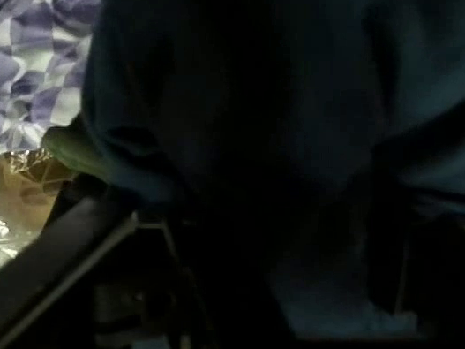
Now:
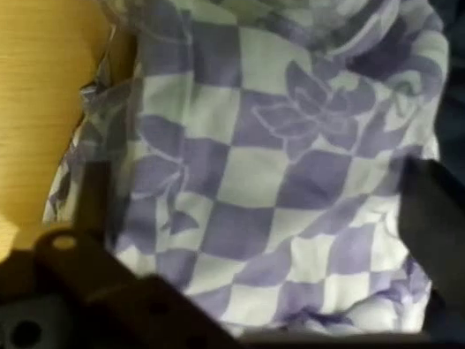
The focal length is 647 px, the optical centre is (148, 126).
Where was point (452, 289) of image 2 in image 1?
on the gripper
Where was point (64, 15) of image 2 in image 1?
out of view
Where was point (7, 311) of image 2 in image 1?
on the gripper
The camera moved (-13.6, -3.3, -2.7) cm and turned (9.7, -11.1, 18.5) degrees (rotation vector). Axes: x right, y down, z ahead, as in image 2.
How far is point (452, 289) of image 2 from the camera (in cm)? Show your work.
In image 1: it moves with the camera, so can't triangulate
Depth ~ 14.2 cm
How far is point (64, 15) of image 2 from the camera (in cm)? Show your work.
In image 1: out of view, so can't triangulate
Depth ~ 31.2 cm
